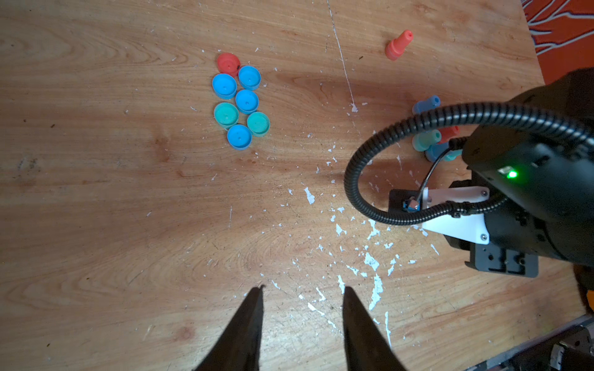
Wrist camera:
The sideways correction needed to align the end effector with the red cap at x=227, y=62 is 3 inches to the left.
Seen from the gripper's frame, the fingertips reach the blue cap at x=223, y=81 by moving 3 inches to the left, 3 inches up and 8 inches forward.
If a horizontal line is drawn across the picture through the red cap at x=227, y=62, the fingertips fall below it.
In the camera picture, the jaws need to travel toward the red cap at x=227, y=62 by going up.
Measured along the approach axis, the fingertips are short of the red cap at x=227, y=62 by 9 inches.
